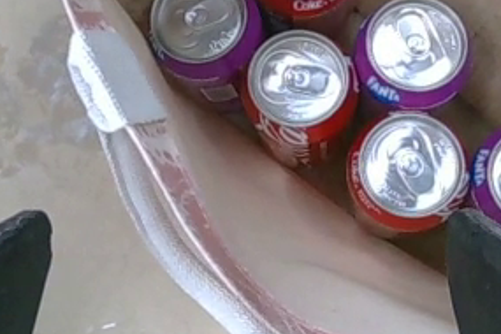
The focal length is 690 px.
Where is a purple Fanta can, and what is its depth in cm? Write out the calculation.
Location: (208, 34)
Edges: (151, 20), (252, 52)
Apparent span = √((252 − 151)² + (52 − 20)²) = 106 px
Actual span ≈ 5.9 cm
Depth = focal length × actual span ÷ apparent span = 690 × 5.9 ÷ 106 = 38.4 cm
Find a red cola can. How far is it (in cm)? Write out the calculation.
Location: (406, 164)
Edges: (397, 113), (417, 231)
Apparent span = √((417 − 397)² + (231 − 113)²) = 120 px
Actual span ≈ 6.2 cm
Depth = focal length × actual span ÷ apparent span = 690 × 6.2 ÷ 120 = 35.6 cm
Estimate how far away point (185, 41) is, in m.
0.38
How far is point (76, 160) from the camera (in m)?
0.48
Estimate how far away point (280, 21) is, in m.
0.41
